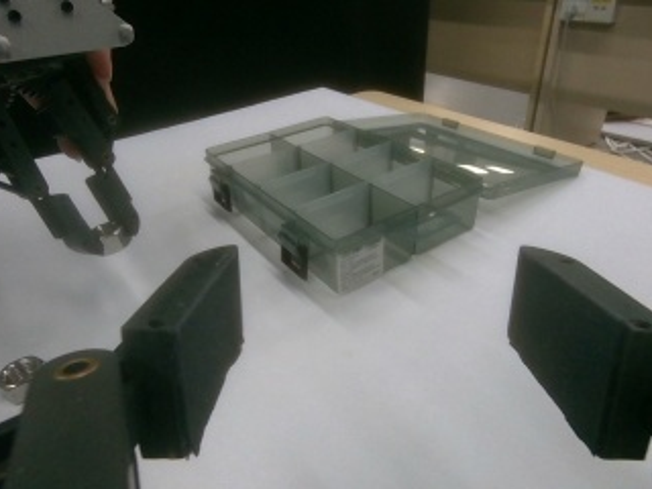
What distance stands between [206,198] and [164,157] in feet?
0.398

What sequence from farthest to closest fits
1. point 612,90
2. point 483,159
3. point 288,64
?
point 612,90 → point 288,64 → point 483,159

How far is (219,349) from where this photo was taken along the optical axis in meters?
0.086

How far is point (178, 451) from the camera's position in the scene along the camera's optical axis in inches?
2.81

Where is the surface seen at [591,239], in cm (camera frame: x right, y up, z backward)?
(18.7, 0.4, -30.5)

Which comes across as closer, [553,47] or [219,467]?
[219,467]

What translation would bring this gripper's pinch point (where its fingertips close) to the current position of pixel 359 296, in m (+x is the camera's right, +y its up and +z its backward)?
(0.009, -0.025, -0.160)

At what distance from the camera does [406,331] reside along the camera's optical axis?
24.6cm

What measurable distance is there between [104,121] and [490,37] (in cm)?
176.3

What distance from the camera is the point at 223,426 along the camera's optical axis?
204 mm

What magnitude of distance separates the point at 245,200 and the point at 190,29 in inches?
16.83

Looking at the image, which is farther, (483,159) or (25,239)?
(483,159)

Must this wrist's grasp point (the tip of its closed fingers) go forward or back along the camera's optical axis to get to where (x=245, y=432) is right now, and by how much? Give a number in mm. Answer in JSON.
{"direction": "forward", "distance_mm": 89}

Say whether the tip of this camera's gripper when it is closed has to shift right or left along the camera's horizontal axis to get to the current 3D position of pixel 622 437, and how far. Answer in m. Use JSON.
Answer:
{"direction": "right", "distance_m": 0.038}

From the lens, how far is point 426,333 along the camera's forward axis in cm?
24.3

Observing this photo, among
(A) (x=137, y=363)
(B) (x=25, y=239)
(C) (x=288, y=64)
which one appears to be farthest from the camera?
(C) (x=288, y=64)

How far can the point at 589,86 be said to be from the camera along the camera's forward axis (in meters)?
1.476

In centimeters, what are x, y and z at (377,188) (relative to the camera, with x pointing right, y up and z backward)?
(3.5, 3.8, -29.9)

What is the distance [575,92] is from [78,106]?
169.1cm

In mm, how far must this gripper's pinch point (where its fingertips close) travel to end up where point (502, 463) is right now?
125

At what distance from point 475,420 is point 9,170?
0.839 feet

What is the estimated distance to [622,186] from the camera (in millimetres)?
363

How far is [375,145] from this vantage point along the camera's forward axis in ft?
1.184

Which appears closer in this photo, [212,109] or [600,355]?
[600,355]

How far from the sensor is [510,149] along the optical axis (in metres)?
0.421

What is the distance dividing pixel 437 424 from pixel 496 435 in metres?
0.025

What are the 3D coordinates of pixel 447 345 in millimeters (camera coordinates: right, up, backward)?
(65, -54, -235)
